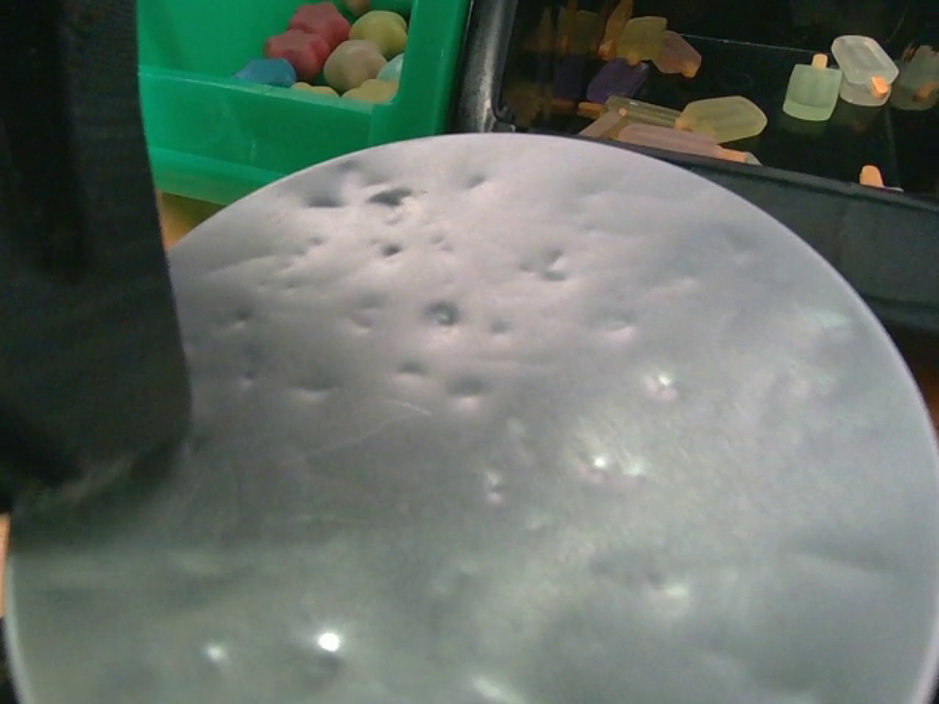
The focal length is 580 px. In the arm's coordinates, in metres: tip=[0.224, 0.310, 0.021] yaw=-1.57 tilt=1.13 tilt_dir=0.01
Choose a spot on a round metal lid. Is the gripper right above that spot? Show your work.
Round metal lid: pixel (552, 433)
Spot straight below the gripper: (476, 554)
Error right in the image ≈ 0.009 m
Error up in the image ≈ -0.008 m (as if seen from straight overhead; perspective puts the point's pixel above the landing spot)
Image right, in the arm's axes = (cos(yaw), sin(yaw)) = (cos(-1.57), sin(-1.57)) = (0.001, -1.000)
Image up, in the arm's axes = (-sin(yaw), cos(yaw)) = (1.000, 0.001)
Move = error right × image right + error up × image up = 0.009 × (0.001, -1.000) + (-0.008) × (1.000, 0.001) = (-0.008, -0.009) m
Target = tip + move = (0.224, 0.310) + (-0.008, -0.009) = (0.216, 0.301) m
Distance to move = √((-0.008)² + (-0.009)²) = 0.012 m
Lined up (within 0.02 m)? 0.012 < 0.02, so yes
